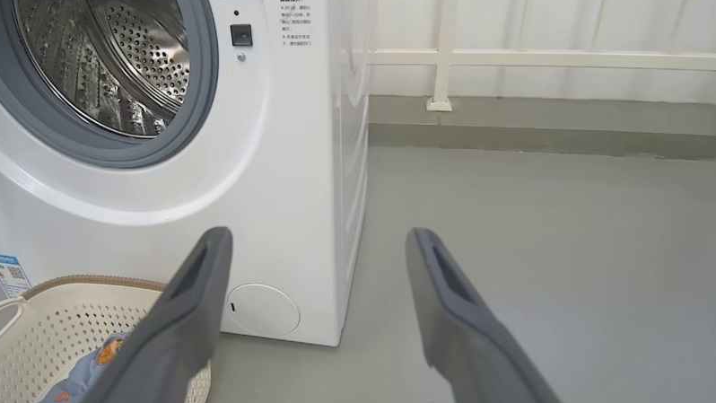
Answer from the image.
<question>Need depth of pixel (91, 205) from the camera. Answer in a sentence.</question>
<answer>I'd say 55.1 centimeters.</answer>
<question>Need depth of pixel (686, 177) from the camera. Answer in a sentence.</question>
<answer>I'd say 107.5 centimeters.</answer>
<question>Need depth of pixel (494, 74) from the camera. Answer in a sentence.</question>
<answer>I'd say 127.2 centimeters.</answer>
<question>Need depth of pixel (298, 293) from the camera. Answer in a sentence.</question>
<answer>I'd say 56.6 centimeters.</answer>
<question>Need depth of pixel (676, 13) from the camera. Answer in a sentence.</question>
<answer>I'd say 108.6 centimeters.</answer>
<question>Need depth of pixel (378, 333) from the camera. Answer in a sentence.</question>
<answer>I'd say 67.0 centimeters.</answer>
